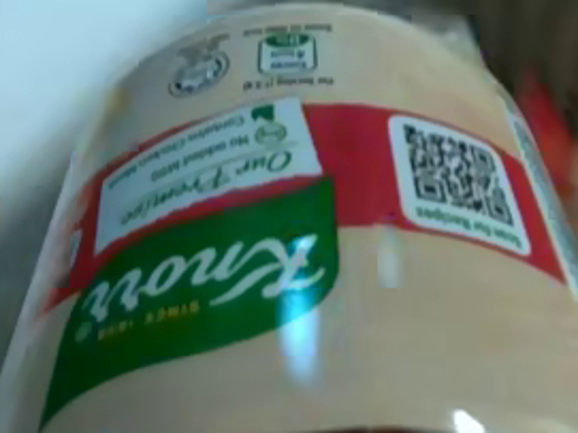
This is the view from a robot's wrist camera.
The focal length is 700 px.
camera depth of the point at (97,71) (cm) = 54.0
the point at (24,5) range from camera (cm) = 47.0
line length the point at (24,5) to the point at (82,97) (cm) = 9.1
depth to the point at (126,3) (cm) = 51.9
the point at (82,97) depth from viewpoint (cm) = 54.6
